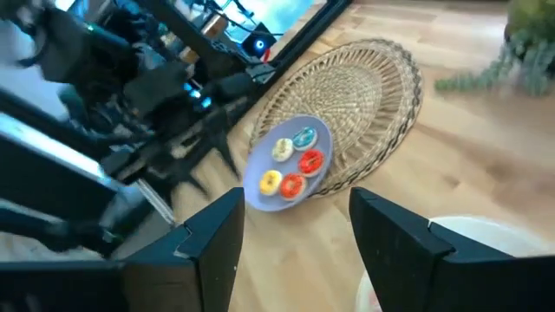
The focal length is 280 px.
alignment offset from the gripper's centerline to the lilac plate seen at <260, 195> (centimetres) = 4 to the left / 20 down
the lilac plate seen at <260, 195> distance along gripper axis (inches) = 15
